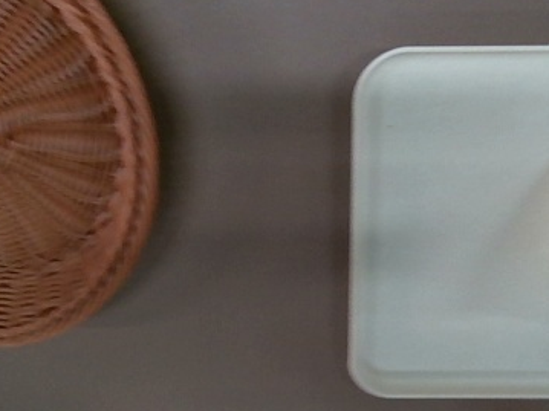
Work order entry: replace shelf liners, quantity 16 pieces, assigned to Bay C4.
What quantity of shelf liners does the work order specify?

16 pieces

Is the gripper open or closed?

Cannot be determined; no gripper is visible

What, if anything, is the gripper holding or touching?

The gripper is not in view, and nothing is seen being held or touched by it.

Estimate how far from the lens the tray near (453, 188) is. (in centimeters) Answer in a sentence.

Measured from the camera, the tray near (453, 188) is 40.7 cm away.

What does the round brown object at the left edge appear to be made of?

It appears to be made of woven wicker or a similar material.

